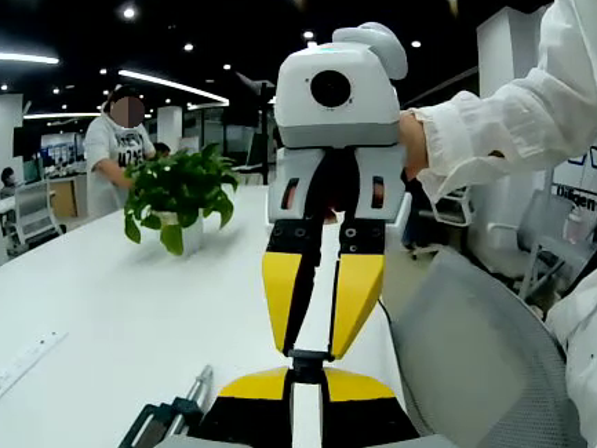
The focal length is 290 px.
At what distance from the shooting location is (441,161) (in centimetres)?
25.1

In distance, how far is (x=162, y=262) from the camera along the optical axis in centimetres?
71.8

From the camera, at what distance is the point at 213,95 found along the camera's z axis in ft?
18.065

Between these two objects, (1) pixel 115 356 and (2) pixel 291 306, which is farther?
(1) pixel 115 356

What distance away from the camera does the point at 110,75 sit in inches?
163.83

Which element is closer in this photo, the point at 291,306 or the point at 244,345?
the point at 291,306

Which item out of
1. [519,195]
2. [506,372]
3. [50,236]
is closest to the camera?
[506,372]

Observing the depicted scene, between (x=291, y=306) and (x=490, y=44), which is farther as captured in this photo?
(x=490, y=44)

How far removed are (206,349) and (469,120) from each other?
461 millimetres

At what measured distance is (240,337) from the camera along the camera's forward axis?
44.2cm

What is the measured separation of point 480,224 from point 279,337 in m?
2.799

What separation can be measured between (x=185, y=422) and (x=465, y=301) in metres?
0.379

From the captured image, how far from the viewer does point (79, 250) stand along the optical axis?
775 mm

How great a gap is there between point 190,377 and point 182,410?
0.106 m

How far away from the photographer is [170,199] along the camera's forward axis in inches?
26.85

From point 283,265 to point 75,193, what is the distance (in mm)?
5157

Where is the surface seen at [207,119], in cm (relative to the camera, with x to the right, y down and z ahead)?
(-191.3, -224.4, 569.1)

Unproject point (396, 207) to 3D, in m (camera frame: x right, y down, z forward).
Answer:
(0.051, -0.009, 0.146)

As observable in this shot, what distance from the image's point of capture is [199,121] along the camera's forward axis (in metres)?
5.708

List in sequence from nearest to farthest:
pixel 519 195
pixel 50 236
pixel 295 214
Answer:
pixel 295 214, pixel 519 195, pixel 50 236

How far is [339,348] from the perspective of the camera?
0.371 feet

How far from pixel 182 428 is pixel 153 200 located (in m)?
0.578

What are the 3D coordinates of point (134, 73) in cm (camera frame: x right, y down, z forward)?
(-296.9, -280.8, 419.4)
